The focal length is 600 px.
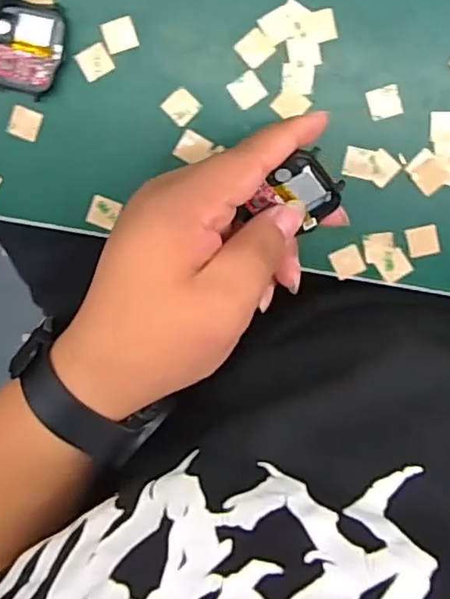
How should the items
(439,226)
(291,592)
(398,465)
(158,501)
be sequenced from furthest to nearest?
(439,226)
(398,465)
(158,501)
(291,592)

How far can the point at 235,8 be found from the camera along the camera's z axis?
0.284 metres

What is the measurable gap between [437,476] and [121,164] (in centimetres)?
20.8

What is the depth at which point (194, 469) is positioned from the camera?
0.889 feet

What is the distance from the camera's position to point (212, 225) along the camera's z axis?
24.4cm

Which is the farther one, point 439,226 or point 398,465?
point 439,226

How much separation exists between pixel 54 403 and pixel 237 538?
0.095m

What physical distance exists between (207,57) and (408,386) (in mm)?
187

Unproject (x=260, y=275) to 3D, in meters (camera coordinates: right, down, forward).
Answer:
(0.015, -0.011, 0.256)

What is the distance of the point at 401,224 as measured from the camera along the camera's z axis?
32.2 cm

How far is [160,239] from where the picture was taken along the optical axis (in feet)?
0.788

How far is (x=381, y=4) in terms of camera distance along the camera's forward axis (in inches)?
11.25

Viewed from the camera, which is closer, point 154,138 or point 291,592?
point 291,592

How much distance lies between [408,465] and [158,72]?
219mm

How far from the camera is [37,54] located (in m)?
0.283

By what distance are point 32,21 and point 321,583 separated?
0.893ft

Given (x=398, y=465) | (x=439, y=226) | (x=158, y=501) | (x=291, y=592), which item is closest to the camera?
(x=291, y=592)

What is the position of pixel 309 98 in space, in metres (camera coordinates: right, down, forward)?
(0.043, -0.104, 0.299)

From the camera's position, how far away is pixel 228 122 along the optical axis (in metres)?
0.301

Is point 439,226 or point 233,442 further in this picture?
point 439,226

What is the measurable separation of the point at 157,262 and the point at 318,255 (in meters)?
0.113

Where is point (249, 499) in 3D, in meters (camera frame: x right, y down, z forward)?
(0.009, 0.078, 0.259)

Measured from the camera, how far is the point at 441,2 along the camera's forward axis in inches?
11.30
